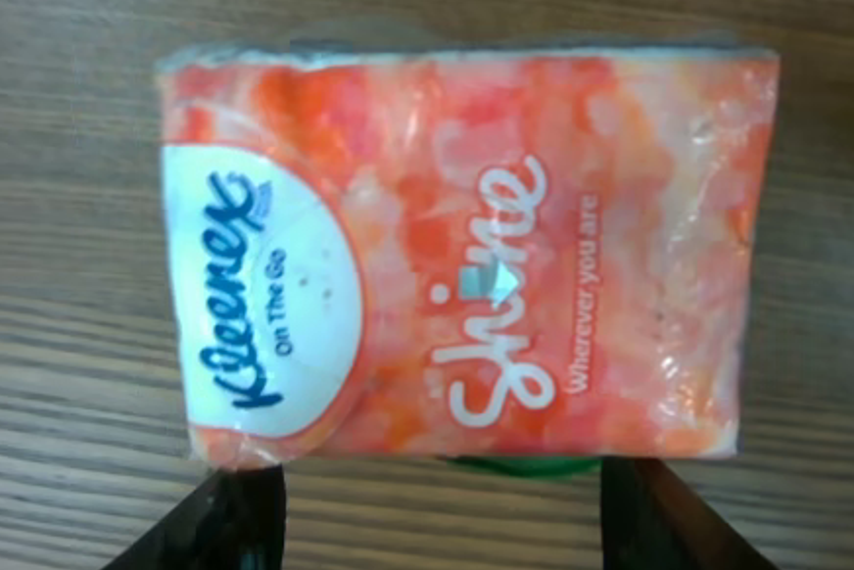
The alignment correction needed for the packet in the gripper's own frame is 0.1 inches to the right and 1.8 inches up.
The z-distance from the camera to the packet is 2.7 inches.
